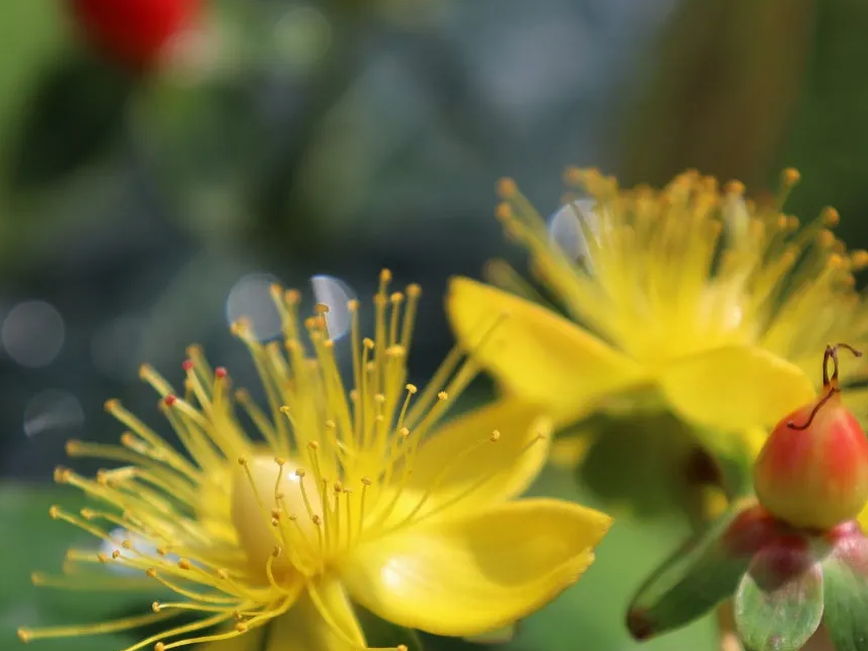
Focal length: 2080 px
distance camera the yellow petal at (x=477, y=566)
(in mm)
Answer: ~119 millimeters
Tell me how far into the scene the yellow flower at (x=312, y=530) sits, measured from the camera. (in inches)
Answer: ~4.8 inches
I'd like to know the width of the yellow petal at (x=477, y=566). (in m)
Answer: ~0.007 meters
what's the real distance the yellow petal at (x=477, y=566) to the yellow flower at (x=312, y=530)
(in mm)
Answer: ~10 millimeters
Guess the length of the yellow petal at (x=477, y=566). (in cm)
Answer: ~1.5 centimeters
